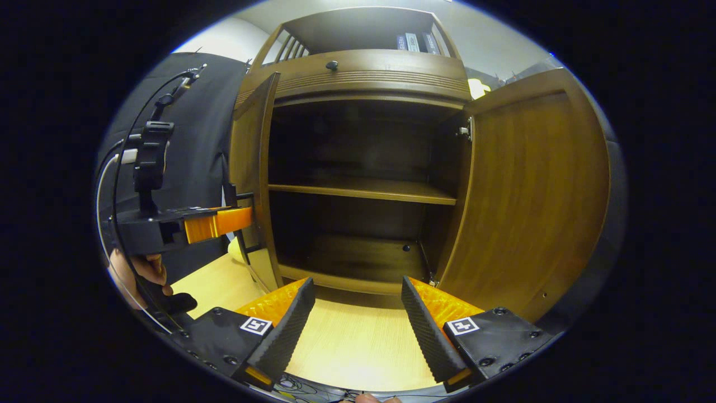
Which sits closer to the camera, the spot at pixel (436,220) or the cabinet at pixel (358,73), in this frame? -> cabinet at pixel (358,73)
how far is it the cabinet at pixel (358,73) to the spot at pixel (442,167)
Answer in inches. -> 13.7
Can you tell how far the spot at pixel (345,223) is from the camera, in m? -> 0.729
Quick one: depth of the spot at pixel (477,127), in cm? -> 22.8
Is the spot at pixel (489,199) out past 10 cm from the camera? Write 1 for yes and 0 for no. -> 1
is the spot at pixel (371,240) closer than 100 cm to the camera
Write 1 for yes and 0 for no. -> 1
